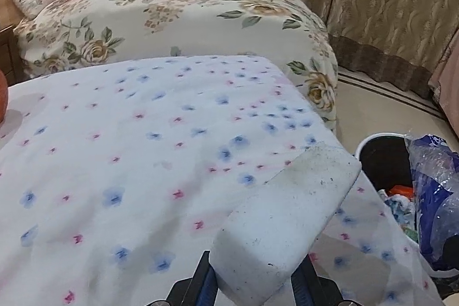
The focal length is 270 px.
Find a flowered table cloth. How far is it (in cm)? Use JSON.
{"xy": [90, 186], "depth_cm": 17.8}
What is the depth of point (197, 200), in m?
0.183
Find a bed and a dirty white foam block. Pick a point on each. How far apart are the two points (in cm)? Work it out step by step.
Bed: pixel (178, 19), depth ≈ 76.5 cm
Dirty white foam block: pixel (288, 221), depth ≈ 9.0 cm
Difference across the image ≈ 64.3 cm
Depth difference = 76.5 - 9.0 = 67.5 cm
Distance = √(difference across the image² + depth difference²) = √(64.3² + 67.5²) = 93.2 cm
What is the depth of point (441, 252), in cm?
12.4
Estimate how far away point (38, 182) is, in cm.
17.1
